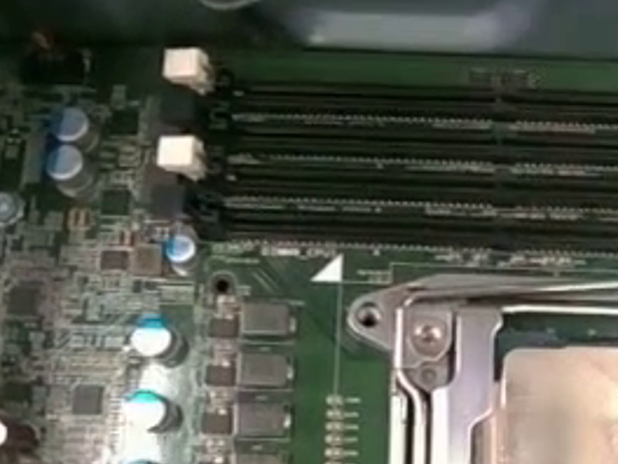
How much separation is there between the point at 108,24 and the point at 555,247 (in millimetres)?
112

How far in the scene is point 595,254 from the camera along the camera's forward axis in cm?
19.8

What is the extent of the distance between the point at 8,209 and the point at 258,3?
7.1 cm

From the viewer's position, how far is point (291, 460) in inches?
7.52

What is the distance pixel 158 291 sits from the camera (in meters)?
0.20

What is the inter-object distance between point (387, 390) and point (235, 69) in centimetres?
8.0

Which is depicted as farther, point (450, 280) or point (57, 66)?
point (57, 66)

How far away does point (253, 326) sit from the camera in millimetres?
193

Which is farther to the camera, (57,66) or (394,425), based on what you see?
(57,66)

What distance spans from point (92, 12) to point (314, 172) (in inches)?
2.38

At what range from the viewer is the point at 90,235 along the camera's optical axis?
209mm

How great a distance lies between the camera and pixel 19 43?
22.2 centimetres

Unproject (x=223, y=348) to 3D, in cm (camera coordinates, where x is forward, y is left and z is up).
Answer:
(19.9, 1.8, -2.5)

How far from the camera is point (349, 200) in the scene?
20.7 centimetres

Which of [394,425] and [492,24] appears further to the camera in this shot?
[492,24]

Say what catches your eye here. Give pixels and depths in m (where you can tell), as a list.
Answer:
- cpu cover [434,430]: 0.186 m
- thin wire lever [579,282]

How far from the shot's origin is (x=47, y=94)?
220 millimetres

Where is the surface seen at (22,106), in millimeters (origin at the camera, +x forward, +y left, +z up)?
(219, 65, 28)
